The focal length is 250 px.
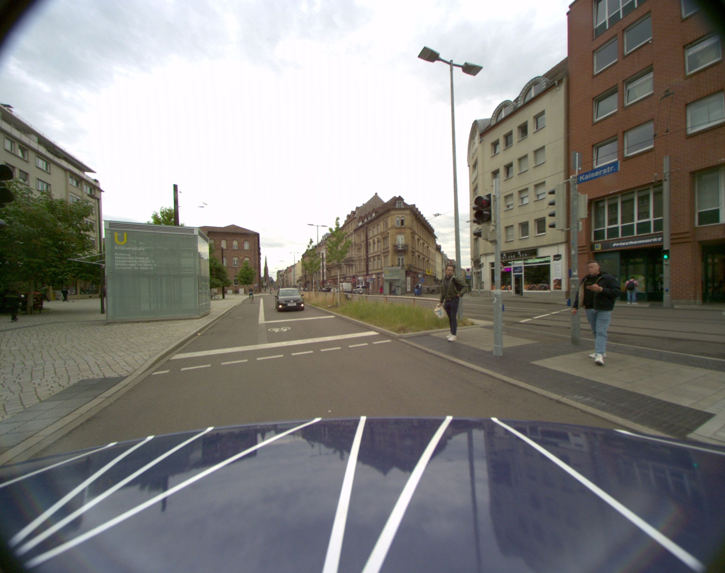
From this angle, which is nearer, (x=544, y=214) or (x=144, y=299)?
(x=144, y=299)

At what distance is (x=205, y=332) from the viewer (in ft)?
33.1

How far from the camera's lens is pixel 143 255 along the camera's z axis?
445 inches

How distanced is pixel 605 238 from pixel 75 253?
3558 cm

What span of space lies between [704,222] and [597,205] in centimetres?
550

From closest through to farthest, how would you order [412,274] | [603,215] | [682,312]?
[682,312] < [603,215] < [412,274]

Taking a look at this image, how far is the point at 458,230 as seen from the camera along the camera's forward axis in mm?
8217

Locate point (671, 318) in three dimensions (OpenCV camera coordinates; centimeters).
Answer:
(1260, 120, 1041)

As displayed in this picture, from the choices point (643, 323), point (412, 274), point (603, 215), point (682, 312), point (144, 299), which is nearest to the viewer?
point (643, 323)

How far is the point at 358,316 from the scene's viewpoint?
11113 mm

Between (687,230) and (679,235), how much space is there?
0.34 metres

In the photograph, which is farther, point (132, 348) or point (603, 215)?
point (603, 215)

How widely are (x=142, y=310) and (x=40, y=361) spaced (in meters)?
5.72

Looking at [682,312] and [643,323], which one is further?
[682,312]

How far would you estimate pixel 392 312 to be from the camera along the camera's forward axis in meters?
9.98

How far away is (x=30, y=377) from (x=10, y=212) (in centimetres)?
1514

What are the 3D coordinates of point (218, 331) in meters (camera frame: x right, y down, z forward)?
(-5.77, 1.67, 10.10)

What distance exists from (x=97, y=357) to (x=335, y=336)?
6036mm

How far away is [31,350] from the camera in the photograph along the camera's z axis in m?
7.32

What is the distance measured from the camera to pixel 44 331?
1032 centimetres

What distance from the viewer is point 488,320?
35.5ft

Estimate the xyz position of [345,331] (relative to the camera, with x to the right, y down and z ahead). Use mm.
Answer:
(-643, 1511, 9065)

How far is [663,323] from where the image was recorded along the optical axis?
30.9 feet
